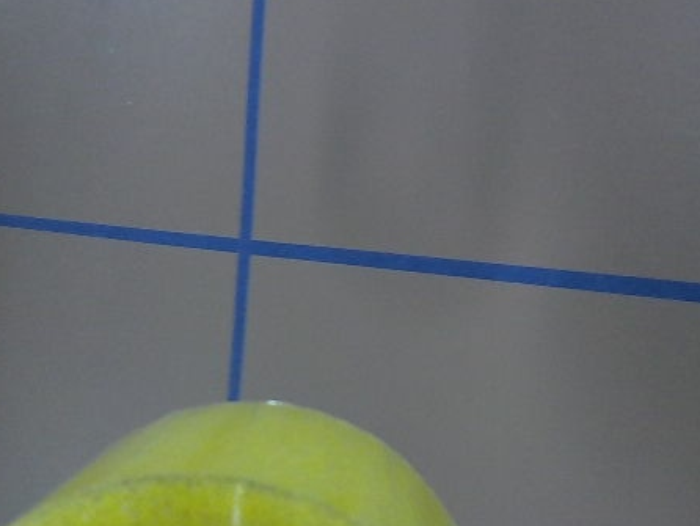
The depth of the point at <154, 115> is 571 millimetres.
Looking through the camera, the point at <391, 82> is about 476 millimetres away.
From the viewpoint of this photo, the point at <382, 471> is 120 millimetres away.
Relative to the point at <306, 96>, the point at <110, 69> is further back by 84 millimetres.
The point at <143, 341> has a depth from the camera of 560 millimetres.
